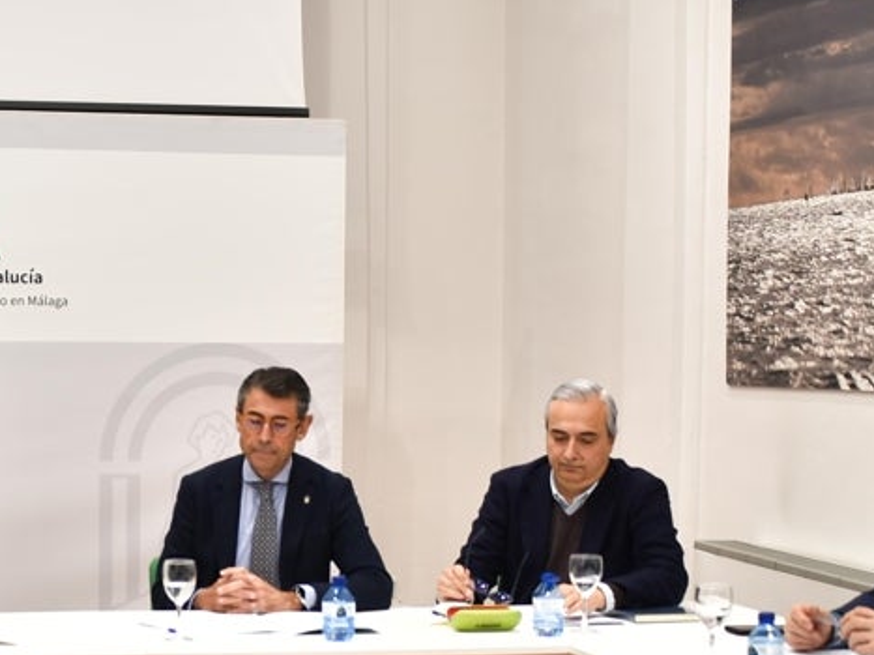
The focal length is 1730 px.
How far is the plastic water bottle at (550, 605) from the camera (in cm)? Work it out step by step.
Opposite edges: (547, 572), (550, 638)
True span ≈ 15.7 cm
Span in pixels = √((550 − 547)² + (638 − 572)²) = 66 px
Depth = focal length × true span / span in pixels = 1730 × 15.7 / 66 = 411.5 cm
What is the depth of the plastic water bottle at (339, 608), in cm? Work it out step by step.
Opposite edges: (338, 574), (338, 642)
True span ≈ 15.8 cm
Span in pixels = 642 − 574 = 68 px
Depth = focal length × true span / span in pixels = 1730 × 15.8 / 68 = 402.0 cm
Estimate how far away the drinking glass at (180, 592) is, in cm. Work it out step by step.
Opposite edges: (175, 558), (178, 631)
True span ≈ 17.2 cm
Span in pixels = √((178 − 175)² + (631 − 558)²) = 73 px
Depth = focal length × true span / span in pixels = 1730 × 17.2 / 73 = 407.6 cm
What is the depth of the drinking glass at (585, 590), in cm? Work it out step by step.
Opposite edges: (580, 553), (589, 618)
True span ≈ 15.8 cm
Span in pixels = √((589 − 580)² + (618 − 553)²) = 66 px
Depth = focal length × true span / span in pixels = 1730 × 15.8 / 66 = 414.2 cm
